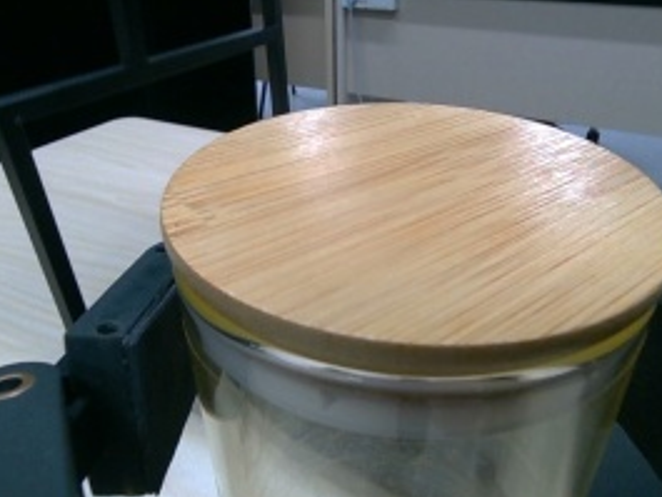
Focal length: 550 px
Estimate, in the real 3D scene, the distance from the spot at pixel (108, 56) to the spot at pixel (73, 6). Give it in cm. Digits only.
16.7

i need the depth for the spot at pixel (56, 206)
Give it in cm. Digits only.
44.5

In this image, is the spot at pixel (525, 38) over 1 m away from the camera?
yes

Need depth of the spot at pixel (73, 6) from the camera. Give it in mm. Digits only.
1252

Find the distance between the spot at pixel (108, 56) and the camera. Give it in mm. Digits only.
1405

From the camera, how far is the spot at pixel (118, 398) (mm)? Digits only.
69

